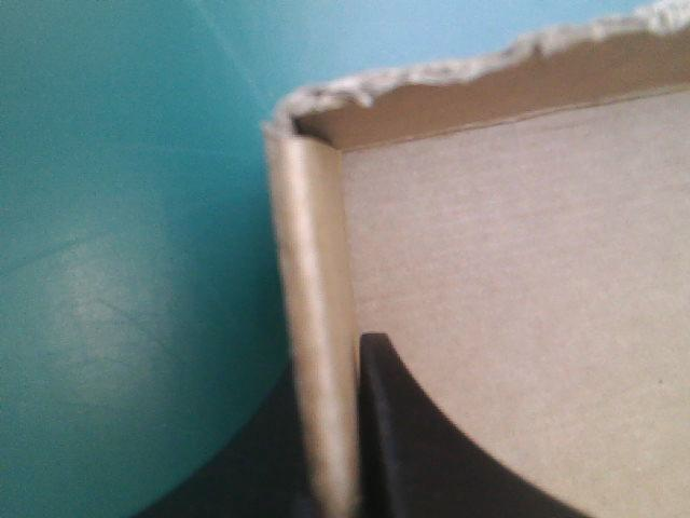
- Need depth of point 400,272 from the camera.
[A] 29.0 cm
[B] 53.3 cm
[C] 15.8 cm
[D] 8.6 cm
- [C]
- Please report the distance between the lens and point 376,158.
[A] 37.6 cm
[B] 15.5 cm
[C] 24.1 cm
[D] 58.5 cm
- [B]
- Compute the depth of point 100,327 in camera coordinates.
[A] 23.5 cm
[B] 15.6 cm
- [B]
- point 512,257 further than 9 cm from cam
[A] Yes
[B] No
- [A]
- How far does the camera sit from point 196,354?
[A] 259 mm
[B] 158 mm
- [B]
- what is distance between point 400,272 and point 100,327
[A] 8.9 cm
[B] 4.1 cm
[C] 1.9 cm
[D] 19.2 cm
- [A]
